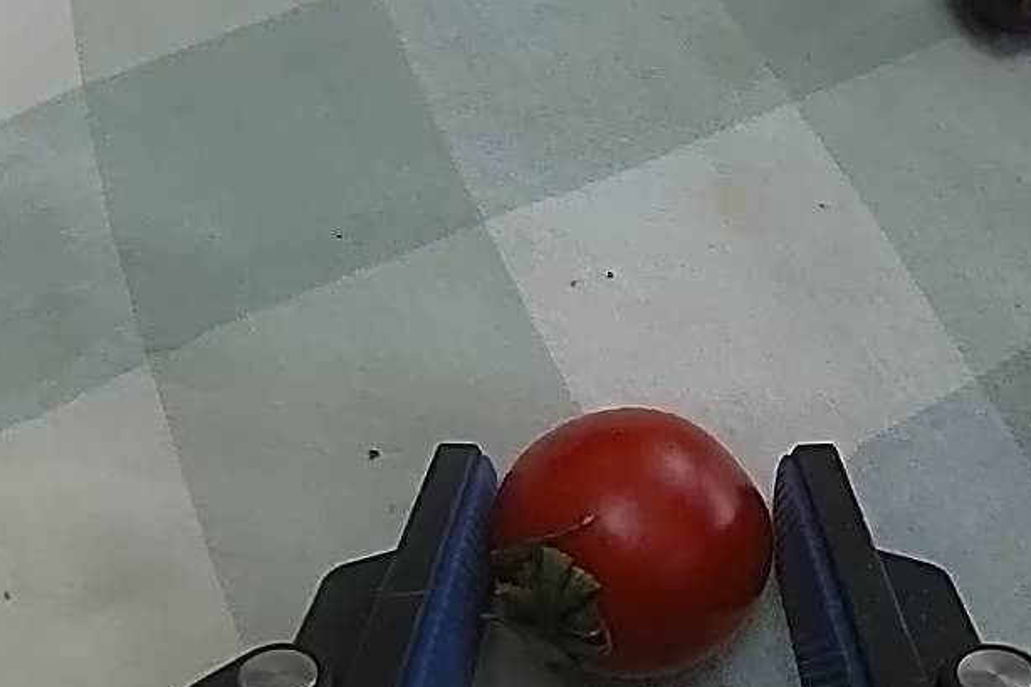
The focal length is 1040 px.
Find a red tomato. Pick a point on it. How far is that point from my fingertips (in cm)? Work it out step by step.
Where the fingertips would meet: pixel (634, 486), depth ≈ 13.1 cm
Red tomato: pixel (642, 560), depth ≈ 9.9 cm
Forward = object depth − fingertip depth = 9.9 − 13.1 = -3.2 cm
Right of the fingertips ≈ 0.1 cm
Down from the fingertips ≈ -0.1 cm
Straight-line distance = √(forward² + right² + down²) = √((-3.2)² + 0.1² + (-0.1)²) = 3.2 cm
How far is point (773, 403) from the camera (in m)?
0.14
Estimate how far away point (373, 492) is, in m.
0.13
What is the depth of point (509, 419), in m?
0.14
